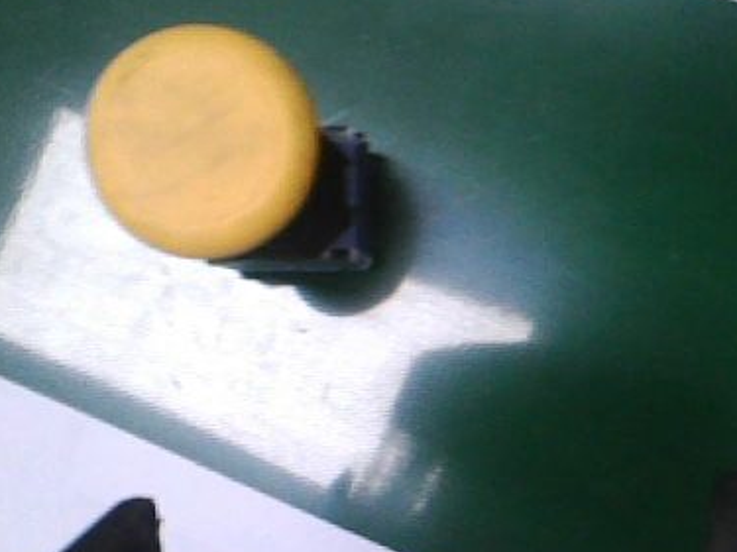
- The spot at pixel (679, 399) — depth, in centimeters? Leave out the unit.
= 21.4
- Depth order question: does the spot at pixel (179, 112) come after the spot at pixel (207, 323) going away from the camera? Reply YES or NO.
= NO
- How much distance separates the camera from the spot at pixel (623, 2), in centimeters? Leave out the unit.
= 22.3
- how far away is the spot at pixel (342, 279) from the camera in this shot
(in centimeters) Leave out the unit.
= 22.7
